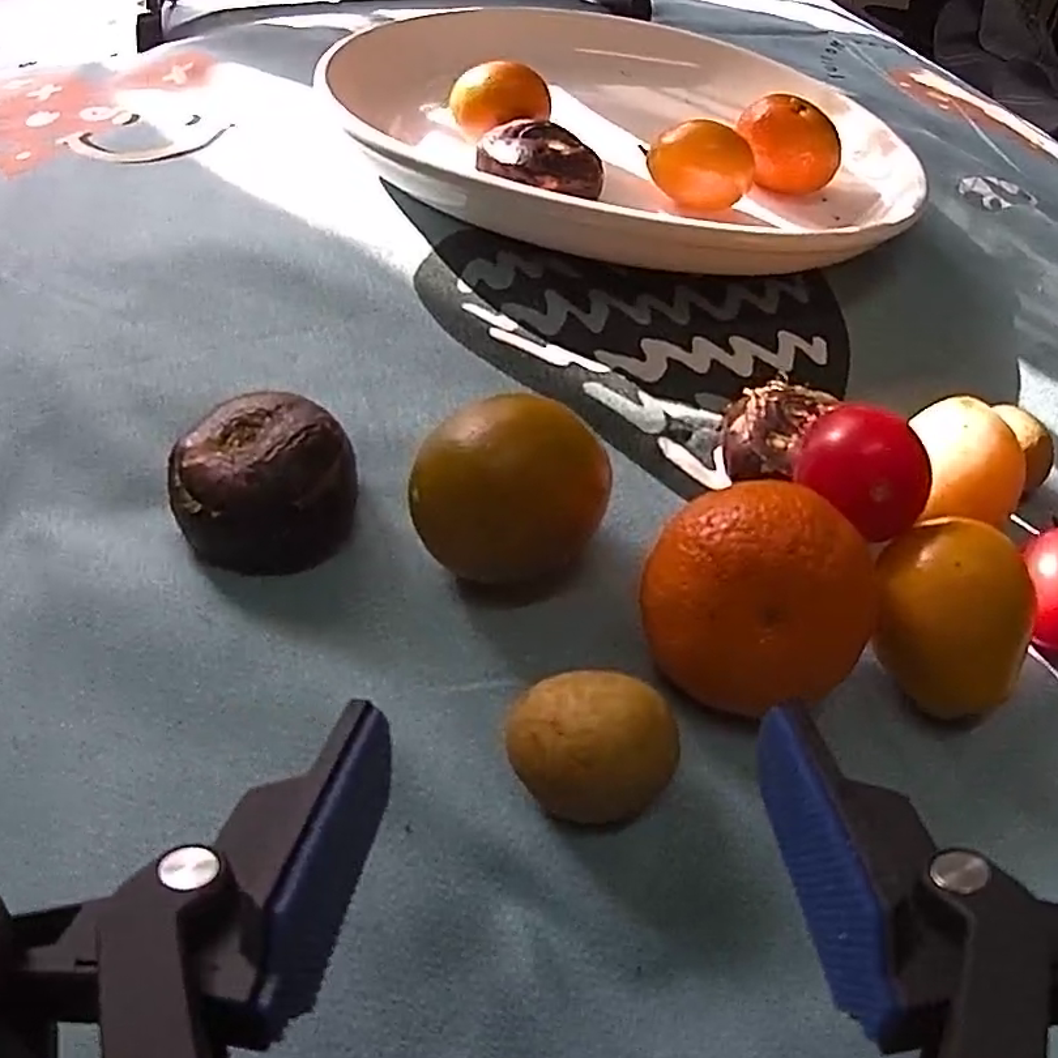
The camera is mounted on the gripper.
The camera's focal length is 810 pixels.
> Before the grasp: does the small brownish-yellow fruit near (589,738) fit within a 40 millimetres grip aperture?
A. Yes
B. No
A
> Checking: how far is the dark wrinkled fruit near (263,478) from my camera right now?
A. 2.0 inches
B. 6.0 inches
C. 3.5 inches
B
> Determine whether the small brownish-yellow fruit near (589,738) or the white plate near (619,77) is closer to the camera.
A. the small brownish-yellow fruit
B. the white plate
A
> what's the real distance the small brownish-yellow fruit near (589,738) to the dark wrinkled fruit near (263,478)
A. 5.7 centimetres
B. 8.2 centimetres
B
